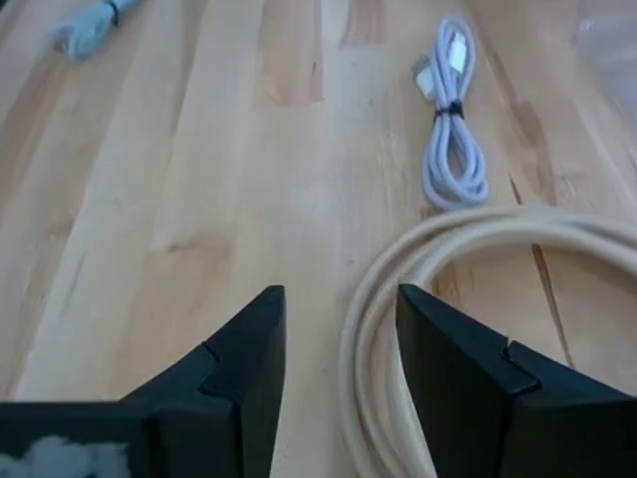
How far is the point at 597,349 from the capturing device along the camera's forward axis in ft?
0.547

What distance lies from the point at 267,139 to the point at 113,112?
10.6 centimetres

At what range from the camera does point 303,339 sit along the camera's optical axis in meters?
0.182

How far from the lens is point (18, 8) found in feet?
1.190

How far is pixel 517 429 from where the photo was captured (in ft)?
0.208

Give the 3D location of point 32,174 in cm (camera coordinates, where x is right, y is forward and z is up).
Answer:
(-16.5, 25.2, 3.7)

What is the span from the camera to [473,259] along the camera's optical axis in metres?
0.191

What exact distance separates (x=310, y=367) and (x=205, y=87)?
186 mm

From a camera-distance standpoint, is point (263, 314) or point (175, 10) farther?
point (175, 10)

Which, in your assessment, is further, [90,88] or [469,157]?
[90,88]

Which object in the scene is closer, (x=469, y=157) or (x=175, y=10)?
(x=469, y=157)

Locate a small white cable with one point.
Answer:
(451,126)

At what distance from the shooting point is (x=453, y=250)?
0.598 ft

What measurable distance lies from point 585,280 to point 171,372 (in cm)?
17.2

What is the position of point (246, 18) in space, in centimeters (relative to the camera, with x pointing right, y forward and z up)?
(-5.0, 31.1, 15.4)

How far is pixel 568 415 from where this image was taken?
0.055 metres

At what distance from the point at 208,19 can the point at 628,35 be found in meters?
0.264

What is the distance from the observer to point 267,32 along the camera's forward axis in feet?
0.978
